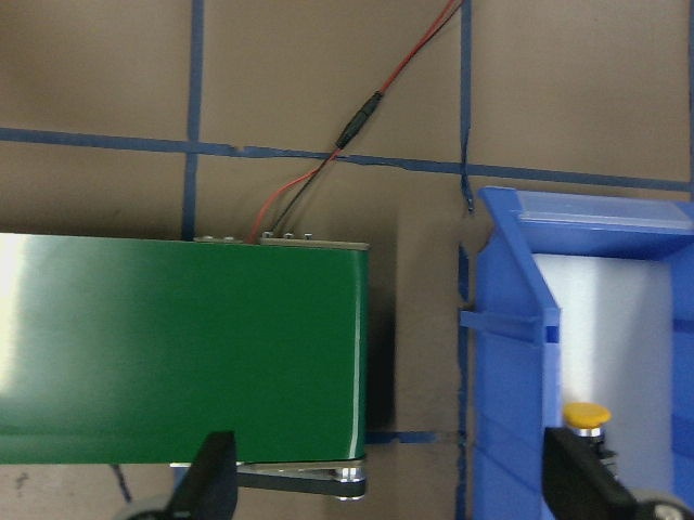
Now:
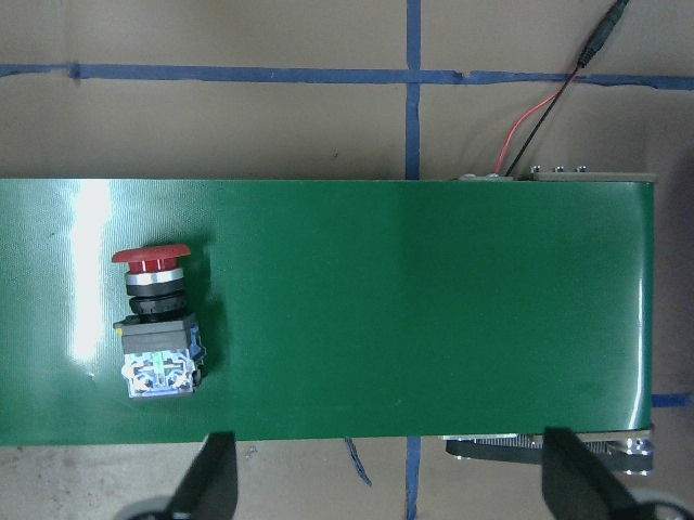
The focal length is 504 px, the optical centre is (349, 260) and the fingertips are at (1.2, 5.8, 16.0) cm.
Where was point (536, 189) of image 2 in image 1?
[259, 252]
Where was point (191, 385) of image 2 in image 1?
out of view
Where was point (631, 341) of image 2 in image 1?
[347, 383]
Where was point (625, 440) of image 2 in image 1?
[339, 469]
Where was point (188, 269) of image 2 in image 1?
out of view
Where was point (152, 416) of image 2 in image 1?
out of view
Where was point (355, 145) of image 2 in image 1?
[135, 204]
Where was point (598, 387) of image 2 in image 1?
[315, 422]
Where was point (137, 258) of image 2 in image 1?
out of view
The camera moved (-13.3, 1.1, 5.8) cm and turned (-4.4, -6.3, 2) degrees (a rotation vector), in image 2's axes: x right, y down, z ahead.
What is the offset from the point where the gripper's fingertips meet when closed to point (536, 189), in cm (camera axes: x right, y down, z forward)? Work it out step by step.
Match in image 1: (259, 252)
Lens distortion: small
With the camera's turn undone = (259, 252) rotated by (4.4, 6.3, -2) degrees = (314, 216)
Disparity in x = 314 - 536 = -222 px
Pixels from centre = 314 - 349 = -35 px
Depth = (focal length * move right - pixels from centre * move ahead) / disparity = (504 * (-13.3) - (-35) * 5.8) / (-222) = (-6703.2 - (-203)) / (-222) = -6500.2 / (-222) = 29.3 cm
Right of the camera = (x - centre x) * depth / focal length = (536 - 349) * 29.3 / 504 = 10.9 cm
Down from the camera = (y - centre y) * depth / focal length = (189 - 260) * 29.3 / 504 = -4.1 cm
Offset = (right, down, depth) - fingertips = (10.9, -4.1, 29.3) - (1.2, 5.8, 16.0) = (9.7, -9.9, 13.3) cm
Would closing now pinch that exact spot? no
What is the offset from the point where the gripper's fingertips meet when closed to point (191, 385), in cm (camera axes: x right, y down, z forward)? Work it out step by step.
Match in image 1: out of view, so can't triangulate
Depth by eye ≈ 27.3 cm
Right of the camera = (x - centre x) * depth / focal length = (191 - 349) * 27.3 / 504 = -8.6 cm
Down from the camera = (y - centre y) * depth / focal length = (385 - 260) * 27.3 / 504 = 6.8 cm
Offset = (right, down, depth) - fingertips = (-8.6, 6.8, 27.3) - (1.2, 5.8, 16.0) = (-9.8, 1.0, 11.3) cm
Would closing now pinch that exact spot? no
